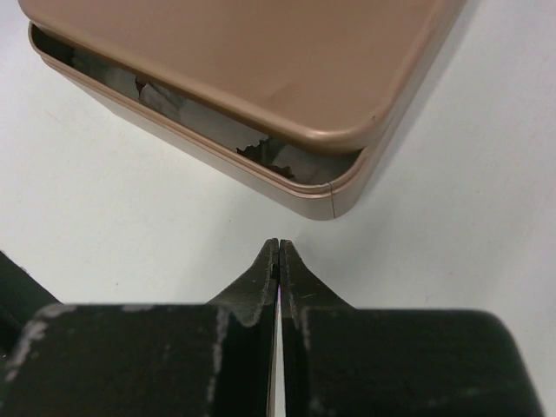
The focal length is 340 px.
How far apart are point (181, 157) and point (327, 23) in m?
0.116

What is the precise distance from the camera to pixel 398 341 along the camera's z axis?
32mm

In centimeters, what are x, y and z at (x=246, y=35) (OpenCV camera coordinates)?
(-1.4, -6.9, 13.2)

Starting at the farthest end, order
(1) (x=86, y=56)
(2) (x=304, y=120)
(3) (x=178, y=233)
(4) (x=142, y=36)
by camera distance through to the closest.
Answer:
1. (3) (x=178, y=233)
2. (1) (x=86, y=56)
3. (4) (x=142, y=36)
4. (2) (x=304, y=120)

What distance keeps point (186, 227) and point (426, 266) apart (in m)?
0.131

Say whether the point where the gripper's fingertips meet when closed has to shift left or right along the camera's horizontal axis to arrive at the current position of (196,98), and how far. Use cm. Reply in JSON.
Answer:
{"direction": "left", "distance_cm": 3.2}

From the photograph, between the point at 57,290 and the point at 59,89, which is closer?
the point at 57,290

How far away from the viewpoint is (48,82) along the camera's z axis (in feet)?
0.767

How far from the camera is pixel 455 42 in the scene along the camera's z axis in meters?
0.189

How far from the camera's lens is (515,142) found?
0.564 feet

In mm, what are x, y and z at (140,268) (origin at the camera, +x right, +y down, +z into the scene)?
(-82, 34, 195)

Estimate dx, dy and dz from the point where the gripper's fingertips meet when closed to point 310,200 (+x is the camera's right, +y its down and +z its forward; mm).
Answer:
(12, -21, -18)

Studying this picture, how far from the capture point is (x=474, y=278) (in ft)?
0.531

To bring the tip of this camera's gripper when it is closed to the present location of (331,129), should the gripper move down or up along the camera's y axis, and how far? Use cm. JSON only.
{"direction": "up", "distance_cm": 4.5}

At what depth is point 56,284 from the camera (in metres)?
0.201

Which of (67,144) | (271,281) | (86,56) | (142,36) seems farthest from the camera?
(67,144)

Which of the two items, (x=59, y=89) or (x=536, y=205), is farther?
(x=59, y=89)

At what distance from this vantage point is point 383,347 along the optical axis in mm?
31

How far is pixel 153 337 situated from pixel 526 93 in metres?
0.214

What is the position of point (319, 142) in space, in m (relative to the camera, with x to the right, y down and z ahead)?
(0.013, -0.024, 0.117)

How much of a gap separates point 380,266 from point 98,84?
0.159 m

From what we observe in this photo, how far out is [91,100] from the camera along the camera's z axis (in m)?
0.224

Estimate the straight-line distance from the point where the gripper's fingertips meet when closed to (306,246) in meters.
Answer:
0.034

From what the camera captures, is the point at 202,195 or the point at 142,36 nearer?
the point at 142,36

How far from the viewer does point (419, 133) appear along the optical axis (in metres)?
0.182

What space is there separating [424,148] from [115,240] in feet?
0.600
